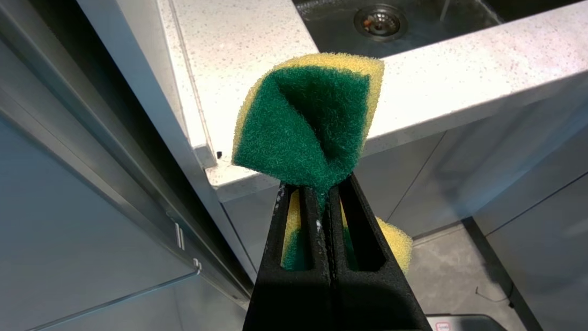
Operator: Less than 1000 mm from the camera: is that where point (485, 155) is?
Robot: yes
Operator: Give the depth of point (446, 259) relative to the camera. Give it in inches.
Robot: 42 in
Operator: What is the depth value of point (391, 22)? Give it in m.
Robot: 0.80 m
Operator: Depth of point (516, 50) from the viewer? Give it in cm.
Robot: 43 cm
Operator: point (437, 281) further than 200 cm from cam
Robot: no
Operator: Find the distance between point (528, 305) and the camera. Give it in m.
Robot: 1.01 m
